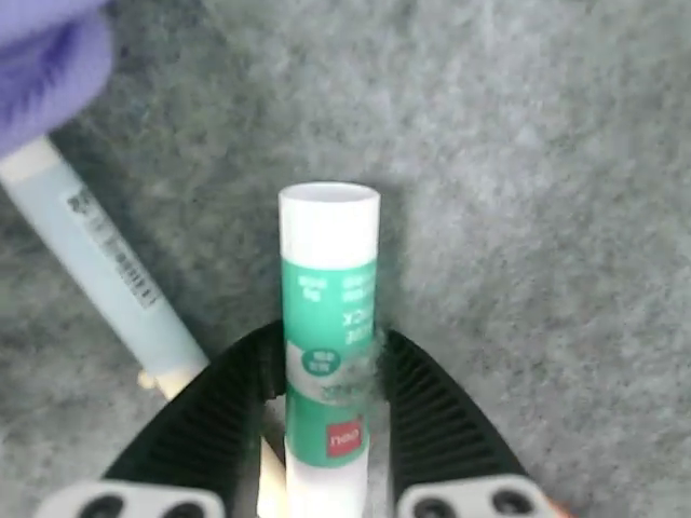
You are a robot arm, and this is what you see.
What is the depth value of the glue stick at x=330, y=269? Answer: 9.0 cm.
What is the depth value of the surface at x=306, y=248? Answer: 9.0 cm.
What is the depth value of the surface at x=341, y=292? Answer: 9.2 cm.
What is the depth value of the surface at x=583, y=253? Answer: 11.8 cm.
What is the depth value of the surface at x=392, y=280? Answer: 11.7 cm.
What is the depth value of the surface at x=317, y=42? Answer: 9.8 cm.
